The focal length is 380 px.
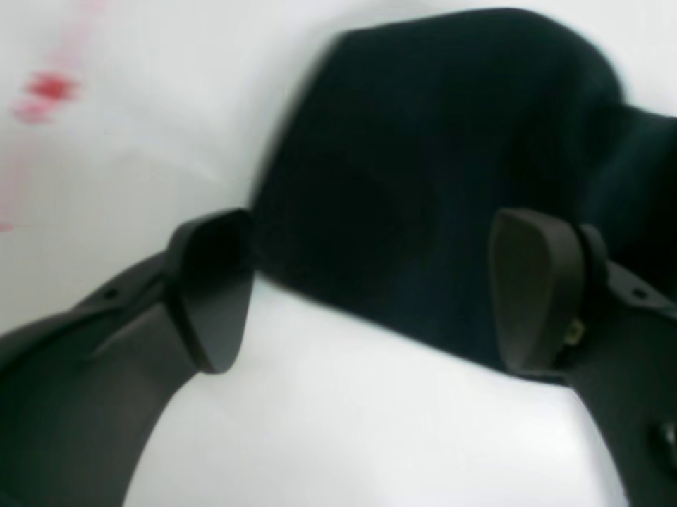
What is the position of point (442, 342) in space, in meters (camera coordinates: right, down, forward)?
(0.037, 0.032, 0.132)

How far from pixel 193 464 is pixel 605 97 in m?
0.208

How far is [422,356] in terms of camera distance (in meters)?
0.133

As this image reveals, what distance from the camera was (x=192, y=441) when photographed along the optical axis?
11.5 centimetres

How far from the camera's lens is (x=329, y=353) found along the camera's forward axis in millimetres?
126

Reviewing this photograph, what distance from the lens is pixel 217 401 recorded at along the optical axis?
0.385 ft

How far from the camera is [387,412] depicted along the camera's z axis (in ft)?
0.418

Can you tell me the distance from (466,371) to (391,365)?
0.030 metres

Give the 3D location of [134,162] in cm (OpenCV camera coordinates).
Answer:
(-5.9, -2.7, 11.9)

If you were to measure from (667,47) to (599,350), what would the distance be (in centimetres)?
20.9

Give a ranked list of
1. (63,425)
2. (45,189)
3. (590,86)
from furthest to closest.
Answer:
(590,86)
(45,189)
(63,425)

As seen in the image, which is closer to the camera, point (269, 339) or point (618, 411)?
point (618, 411)

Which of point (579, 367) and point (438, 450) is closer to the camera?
point (579, 367)

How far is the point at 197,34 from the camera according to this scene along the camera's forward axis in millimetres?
127

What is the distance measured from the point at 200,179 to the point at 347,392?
0.269 ft

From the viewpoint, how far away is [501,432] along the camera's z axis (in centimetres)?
13.6

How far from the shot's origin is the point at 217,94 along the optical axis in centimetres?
12.6

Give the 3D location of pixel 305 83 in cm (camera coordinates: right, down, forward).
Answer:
(-1.1, -5.8, 13.3)

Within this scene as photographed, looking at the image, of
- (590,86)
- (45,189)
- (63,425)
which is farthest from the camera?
(590,86)

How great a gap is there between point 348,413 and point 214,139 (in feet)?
0.320

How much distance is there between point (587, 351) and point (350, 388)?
0.075m

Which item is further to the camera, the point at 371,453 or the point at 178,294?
the point at 371,453

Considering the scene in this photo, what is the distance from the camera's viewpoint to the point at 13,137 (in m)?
0.113
